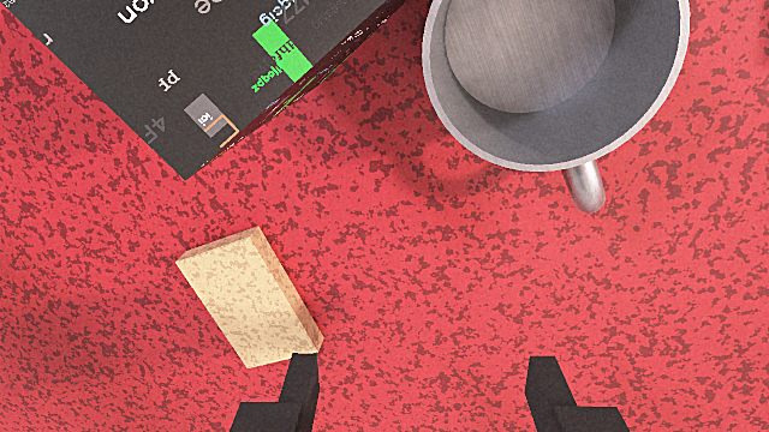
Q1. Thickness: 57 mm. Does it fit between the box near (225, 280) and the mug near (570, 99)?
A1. yes

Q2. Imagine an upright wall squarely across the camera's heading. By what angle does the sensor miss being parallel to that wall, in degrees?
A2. approximately 62°

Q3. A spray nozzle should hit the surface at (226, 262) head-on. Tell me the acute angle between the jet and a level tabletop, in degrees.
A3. approximately 90°

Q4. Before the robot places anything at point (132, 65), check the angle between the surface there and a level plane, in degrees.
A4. approximately 32°

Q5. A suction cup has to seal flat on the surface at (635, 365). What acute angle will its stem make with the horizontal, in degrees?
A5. approximately 90°

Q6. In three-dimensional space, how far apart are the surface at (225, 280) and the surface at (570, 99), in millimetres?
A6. approximately 192 mm

